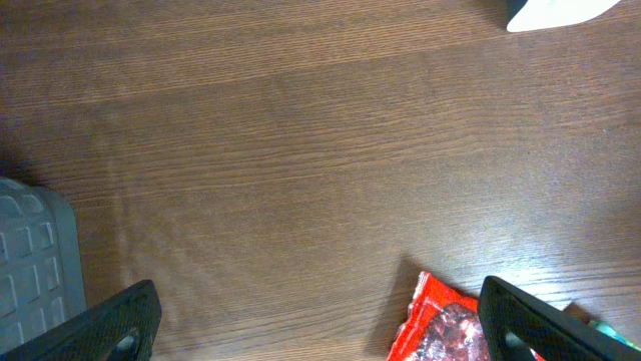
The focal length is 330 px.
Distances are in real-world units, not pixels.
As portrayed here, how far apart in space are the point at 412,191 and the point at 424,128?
0.06 metres

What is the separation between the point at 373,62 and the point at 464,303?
0.815ft

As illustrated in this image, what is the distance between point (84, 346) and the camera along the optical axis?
6.6cm

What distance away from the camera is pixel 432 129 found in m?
0.32

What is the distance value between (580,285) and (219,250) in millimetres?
373

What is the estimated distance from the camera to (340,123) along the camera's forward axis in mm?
323

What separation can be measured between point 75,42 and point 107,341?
0.36 m

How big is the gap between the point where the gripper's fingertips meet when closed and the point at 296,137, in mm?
242

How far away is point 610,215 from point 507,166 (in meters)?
0.12

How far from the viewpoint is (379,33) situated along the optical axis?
0.32 m

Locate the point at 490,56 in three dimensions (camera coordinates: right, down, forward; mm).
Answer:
(166, -122, 317)

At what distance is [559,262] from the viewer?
1.085 ft

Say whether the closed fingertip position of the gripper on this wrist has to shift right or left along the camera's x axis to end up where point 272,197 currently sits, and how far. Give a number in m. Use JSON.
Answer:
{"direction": "left", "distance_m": 0.048}

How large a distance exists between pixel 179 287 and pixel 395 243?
226 millimetres

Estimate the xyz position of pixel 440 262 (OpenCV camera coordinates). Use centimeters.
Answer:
(12.1, 8.3, 33.1)

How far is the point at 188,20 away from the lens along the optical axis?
317 millimetres

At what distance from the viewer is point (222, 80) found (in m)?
0.32

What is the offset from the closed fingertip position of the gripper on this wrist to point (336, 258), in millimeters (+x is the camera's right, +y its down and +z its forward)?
(16, 45, 236)

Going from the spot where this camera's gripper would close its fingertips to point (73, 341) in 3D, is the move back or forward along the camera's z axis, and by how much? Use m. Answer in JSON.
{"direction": "back", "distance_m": 0.032}

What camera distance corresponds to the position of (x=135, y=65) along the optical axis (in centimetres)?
32.0

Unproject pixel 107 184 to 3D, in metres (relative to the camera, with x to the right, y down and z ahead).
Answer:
(-0.217, 0.003, 0.328)

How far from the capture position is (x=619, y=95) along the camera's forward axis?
31.9cm
